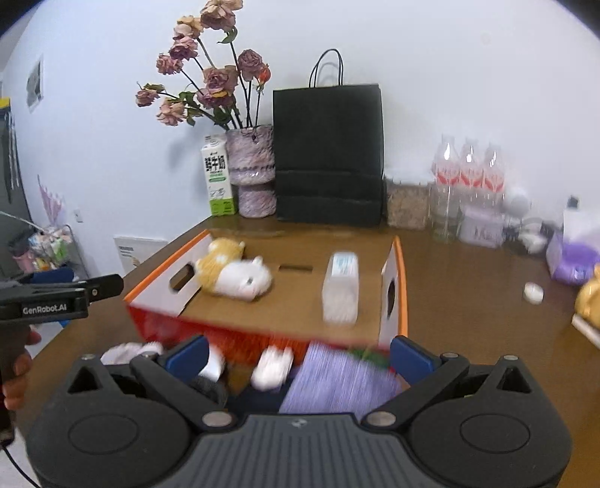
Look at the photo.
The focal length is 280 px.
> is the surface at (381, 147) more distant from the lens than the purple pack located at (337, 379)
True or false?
True.
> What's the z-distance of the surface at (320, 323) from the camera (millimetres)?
Looks like 365 millimetres.
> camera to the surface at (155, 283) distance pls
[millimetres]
Around 359 millimetres.
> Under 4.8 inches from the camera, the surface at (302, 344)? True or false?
False.
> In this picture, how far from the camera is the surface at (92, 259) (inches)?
The depth is 55.3 inches.
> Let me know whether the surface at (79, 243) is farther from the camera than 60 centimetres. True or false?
True.
